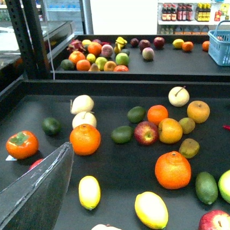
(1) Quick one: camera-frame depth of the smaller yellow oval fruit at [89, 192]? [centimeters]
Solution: 53.0cm
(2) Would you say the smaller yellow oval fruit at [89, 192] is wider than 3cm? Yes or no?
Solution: yes
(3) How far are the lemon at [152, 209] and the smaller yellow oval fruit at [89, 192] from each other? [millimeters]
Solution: 161mm
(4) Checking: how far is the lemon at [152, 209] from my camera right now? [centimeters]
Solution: 48.9cm
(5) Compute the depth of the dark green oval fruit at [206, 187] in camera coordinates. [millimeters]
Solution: 533mm
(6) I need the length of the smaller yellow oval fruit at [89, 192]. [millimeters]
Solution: 84mm
